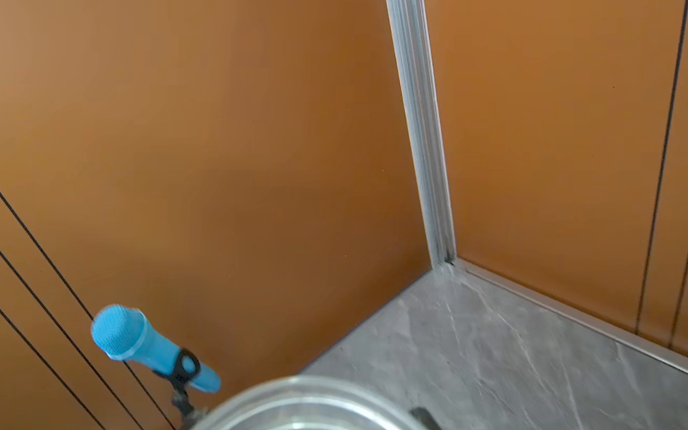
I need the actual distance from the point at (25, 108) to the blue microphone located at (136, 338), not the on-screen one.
0.271 m

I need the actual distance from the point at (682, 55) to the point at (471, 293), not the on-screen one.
0.427 m

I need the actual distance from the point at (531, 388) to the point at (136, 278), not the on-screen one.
0.574 m

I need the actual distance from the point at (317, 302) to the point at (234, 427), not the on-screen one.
0.598 m

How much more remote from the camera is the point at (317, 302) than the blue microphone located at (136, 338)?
0.321 m

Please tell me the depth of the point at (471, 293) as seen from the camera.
0.699 m

